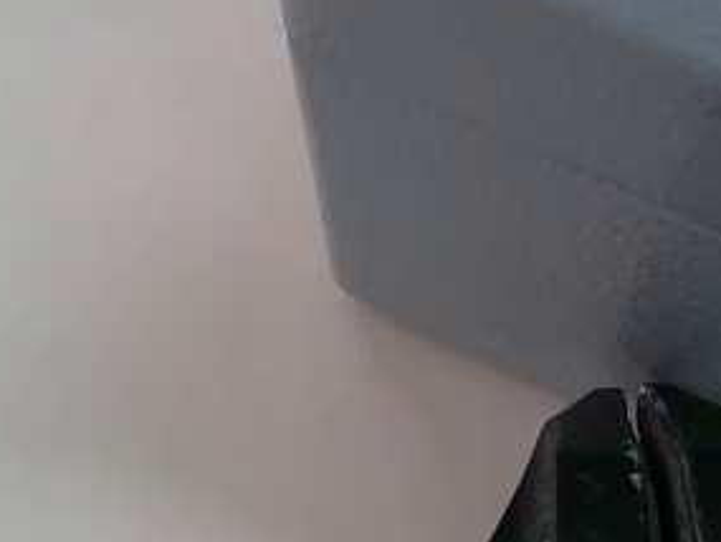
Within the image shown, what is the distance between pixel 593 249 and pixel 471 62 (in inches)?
0.72

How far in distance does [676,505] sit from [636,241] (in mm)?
20

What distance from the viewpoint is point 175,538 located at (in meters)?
0.103

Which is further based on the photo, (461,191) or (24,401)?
(24,401)

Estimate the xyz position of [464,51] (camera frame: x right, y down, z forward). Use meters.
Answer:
(0.007, -0.015, 0.068)

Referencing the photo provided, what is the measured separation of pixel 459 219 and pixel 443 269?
11 mm

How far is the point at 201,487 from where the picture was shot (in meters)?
0.106

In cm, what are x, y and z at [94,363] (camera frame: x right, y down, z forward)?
(-2.8, 1.0, 11.3)

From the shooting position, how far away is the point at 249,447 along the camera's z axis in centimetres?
10.7

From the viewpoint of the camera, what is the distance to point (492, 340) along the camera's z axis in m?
0.101

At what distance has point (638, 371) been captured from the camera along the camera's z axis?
9.0 cm

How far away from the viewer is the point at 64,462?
0.354 feet

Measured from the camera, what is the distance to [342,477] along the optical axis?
0.105 meters

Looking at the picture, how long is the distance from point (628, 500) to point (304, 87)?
40 millimetres

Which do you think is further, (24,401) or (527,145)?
(24,401)

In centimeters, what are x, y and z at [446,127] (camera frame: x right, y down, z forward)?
(0.6, -1.0, 7.4)

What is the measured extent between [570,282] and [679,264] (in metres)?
0.012

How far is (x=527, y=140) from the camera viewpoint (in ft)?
0.233

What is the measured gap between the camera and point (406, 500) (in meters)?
0.104

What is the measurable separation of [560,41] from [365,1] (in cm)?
1.4
